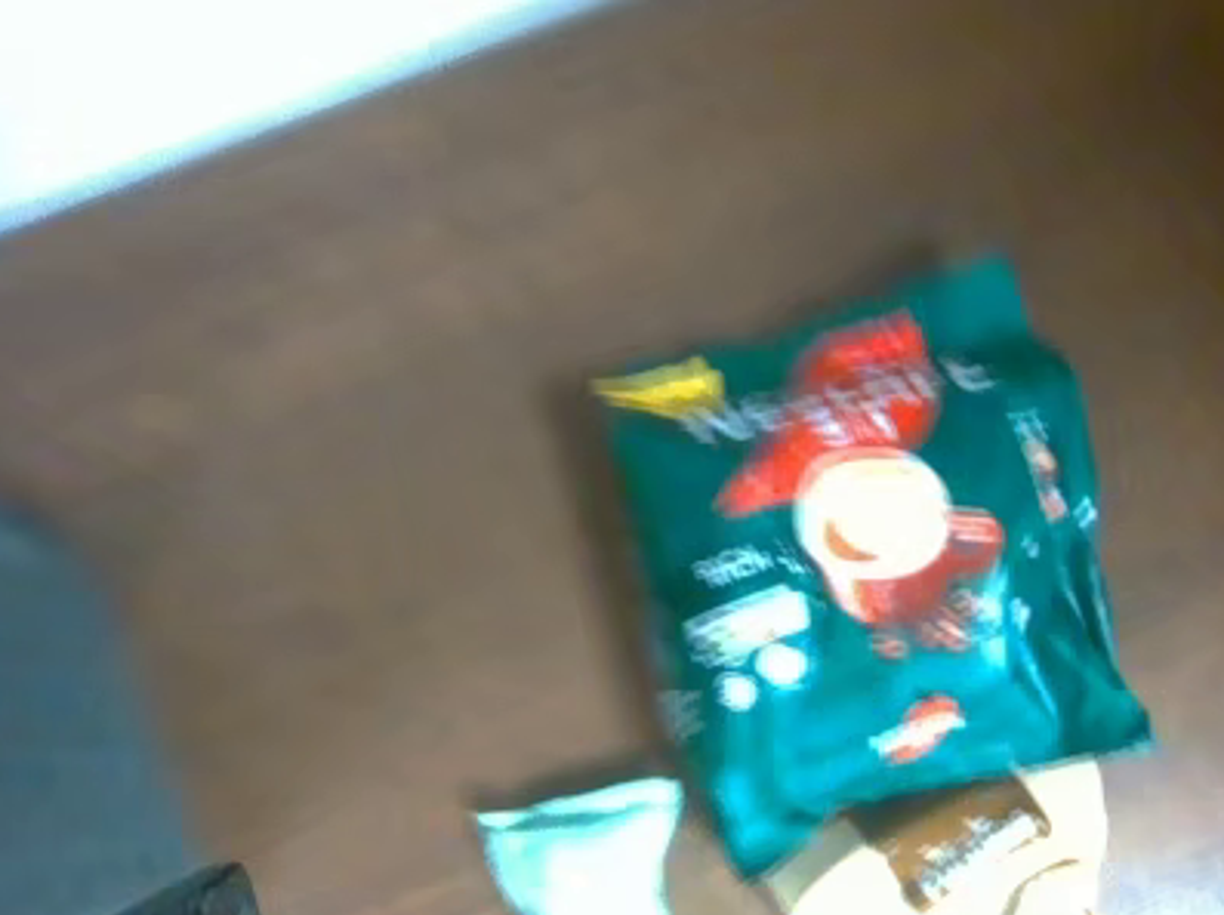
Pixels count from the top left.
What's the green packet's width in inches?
7.6
